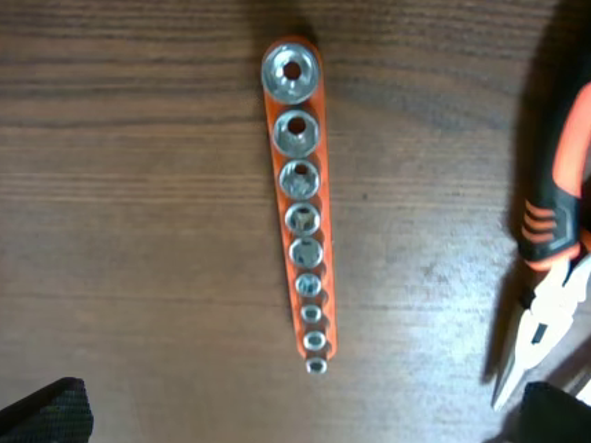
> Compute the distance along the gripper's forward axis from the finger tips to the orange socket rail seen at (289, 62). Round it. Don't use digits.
Six centimetres.
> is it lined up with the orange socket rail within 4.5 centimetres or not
No.
